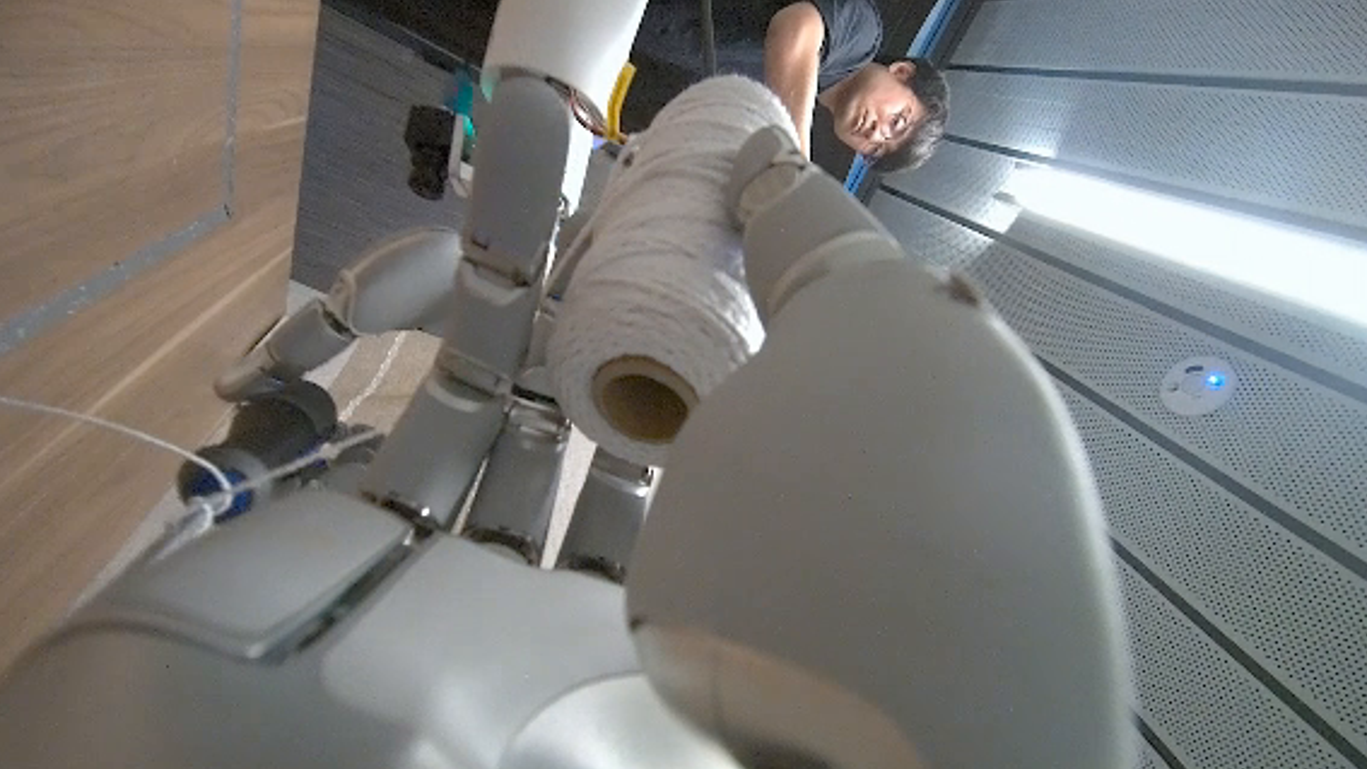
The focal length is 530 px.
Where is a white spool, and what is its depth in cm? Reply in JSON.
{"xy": [659, 329], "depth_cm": 10.2}
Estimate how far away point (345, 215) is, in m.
1.54
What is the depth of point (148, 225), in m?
0.46
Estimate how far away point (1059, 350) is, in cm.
110.8
